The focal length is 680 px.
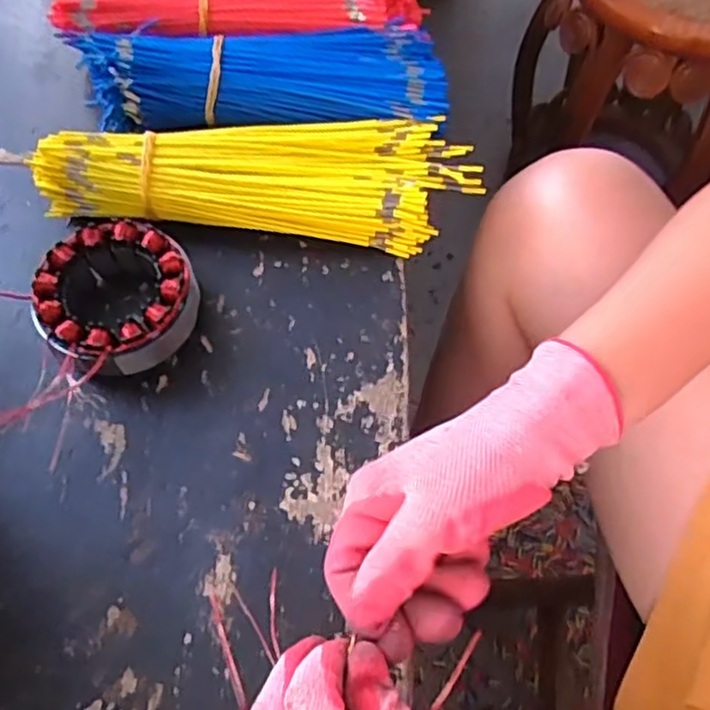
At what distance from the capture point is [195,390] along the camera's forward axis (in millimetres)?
390

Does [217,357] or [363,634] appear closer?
[363,634]

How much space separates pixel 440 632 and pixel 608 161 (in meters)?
0.330

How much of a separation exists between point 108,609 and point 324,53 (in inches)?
14.61

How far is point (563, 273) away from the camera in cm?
44.6

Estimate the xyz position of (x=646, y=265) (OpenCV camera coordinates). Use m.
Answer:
(0.137, -0.042, 0.322)

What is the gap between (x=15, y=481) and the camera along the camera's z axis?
0.365 meters

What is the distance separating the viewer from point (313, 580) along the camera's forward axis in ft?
1.100

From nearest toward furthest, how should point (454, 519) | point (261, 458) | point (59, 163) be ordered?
point (454, 519) → point (261, 458) → point (59, 163)

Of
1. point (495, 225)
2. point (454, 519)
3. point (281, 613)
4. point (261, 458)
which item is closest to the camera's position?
point (454, 519)

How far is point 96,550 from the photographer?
0.347 meters

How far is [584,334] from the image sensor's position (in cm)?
31.1

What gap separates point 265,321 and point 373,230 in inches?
3.47

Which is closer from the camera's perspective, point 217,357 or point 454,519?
point 454,519

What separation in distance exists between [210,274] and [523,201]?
8.31 inches

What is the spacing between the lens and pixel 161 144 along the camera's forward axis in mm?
426

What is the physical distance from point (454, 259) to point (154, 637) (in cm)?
88.9

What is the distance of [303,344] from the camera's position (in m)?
0.401

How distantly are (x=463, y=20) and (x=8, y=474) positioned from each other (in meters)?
1.432

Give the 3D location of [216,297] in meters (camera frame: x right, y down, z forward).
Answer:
(-0.085, -0.035, 0.419)

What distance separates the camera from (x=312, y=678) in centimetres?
24.2

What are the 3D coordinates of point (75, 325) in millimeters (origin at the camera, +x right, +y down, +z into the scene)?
(-151, -16, 368)
